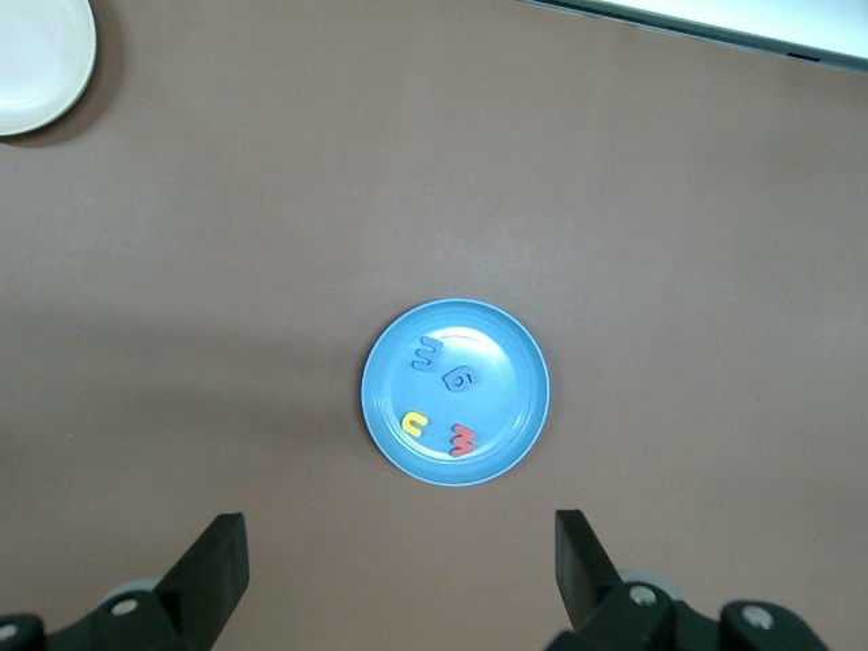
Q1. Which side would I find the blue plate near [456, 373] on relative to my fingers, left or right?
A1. It's right for the blue plate near [456, 373].

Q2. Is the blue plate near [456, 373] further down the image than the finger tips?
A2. No.

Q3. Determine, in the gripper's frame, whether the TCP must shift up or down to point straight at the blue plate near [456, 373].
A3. Move down.

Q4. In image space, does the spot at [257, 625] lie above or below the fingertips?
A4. The spot at [257, 625] appears below the fingertips in the 2D image.

